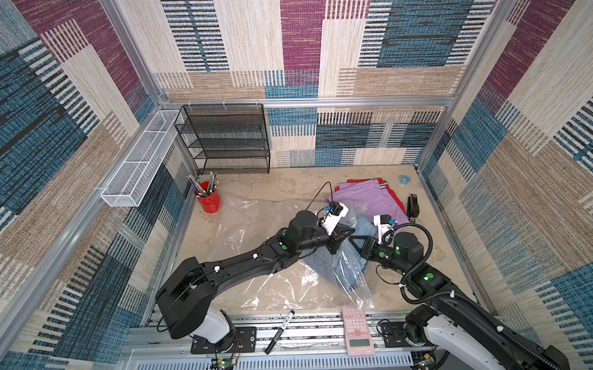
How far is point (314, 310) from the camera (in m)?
0.803
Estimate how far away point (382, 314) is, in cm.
82.5
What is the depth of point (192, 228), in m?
1.028
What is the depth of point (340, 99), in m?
0.965
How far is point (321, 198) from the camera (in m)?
1.105
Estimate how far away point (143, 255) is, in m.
0.849
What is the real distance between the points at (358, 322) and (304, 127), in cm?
81.2
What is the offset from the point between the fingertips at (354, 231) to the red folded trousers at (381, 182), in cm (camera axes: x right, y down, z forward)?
21.8, -16.6, 37.6
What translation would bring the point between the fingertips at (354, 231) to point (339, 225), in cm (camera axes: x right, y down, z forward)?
-5.1, -2.1, -3.1
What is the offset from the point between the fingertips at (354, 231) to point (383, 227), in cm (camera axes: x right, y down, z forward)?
8.5, -1.4, -1.1
